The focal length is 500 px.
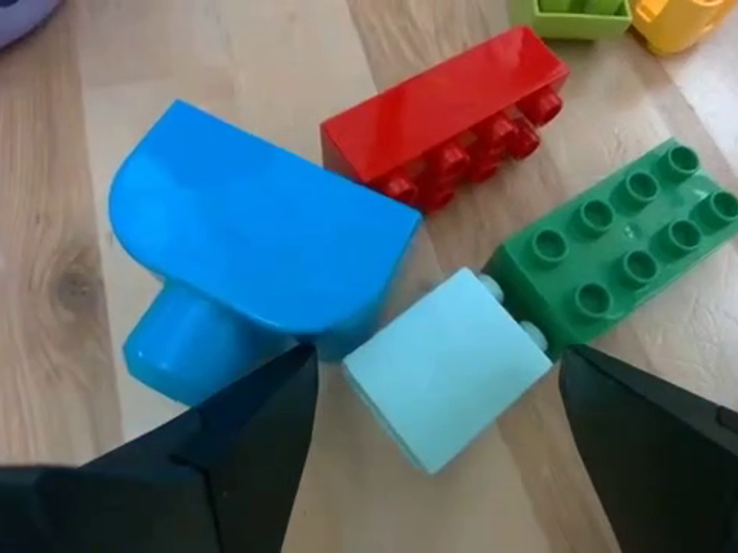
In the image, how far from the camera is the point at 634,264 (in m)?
0.117

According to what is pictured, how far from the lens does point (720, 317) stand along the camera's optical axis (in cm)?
13.6

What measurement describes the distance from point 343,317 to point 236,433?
36mm

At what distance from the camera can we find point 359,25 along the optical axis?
16.7cm

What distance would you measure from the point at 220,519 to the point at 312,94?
12.8cm

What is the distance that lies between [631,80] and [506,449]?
0.430 feet

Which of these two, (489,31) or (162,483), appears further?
(489,31)

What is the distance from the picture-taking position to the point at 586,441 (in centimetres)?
9.2

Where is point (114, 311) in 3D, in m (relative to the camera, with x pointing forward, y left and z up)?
(0.130, 0.064, -0.009)

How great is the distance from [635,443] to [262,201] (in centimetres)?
8.3

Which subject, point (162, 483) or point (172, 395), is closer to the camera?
point (162, 483)

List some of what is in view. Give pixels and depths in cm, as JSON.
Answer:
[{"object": "green brick", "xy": [621, 237], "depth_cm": 12.1}, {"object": "small light-blue brick", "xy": [445, 377], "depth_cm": 11.0}, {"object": "red brick", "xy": [445, 114], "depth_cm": 11.8}, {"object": "blue brick", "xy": [252, 254], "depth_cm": 10.2}]

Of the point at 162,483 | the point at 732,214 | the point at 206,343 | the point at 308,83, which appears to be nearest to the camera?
the point at 162,483

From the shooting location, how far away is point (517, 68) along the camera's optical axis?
4.87 inches

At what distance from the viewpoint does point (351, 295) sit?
3.93 inches

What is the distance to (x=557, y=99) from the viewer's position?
0.414 feet

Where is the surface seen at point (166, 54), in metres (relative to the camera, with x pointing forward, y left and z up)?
(0.159, 0.063, 0.069)

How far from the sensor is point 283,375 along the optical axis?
0.291 feet
